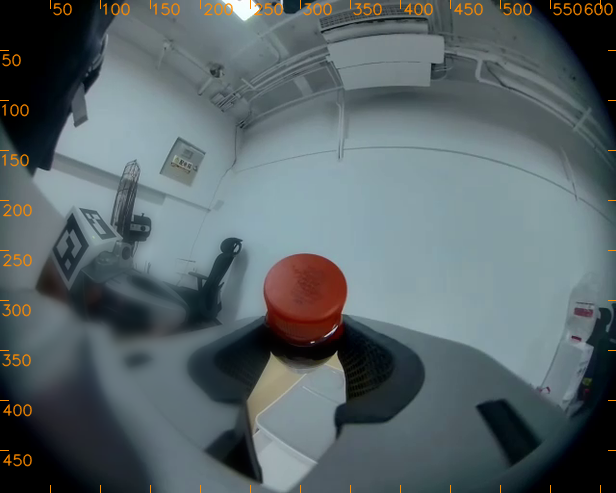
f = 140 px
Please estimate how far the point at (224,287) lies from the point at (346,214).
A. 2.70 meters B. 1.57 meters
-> B
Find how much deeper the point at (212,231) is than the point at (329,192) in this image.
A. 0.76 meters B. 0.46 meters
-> A
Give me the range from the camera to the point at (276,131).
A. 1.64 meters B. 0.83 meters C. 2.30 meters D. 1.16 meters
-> A
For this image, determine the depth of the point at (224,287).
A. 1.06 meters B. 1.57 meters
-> B
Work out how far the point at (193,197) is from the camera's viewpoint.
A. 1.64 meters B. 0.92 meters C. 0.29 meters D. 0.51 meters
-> A
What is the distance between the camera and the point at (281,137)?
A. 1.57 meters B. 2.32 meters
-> A
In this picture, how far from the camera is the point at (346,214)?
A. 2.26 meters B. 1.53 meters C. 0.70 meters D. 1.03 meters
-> D
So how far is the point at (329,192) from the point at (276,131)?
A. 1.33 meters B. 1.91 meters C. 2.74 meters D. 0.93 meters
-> A
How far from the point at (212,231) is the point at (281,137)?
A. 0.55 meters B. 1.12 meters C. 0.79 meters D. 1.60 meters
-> D
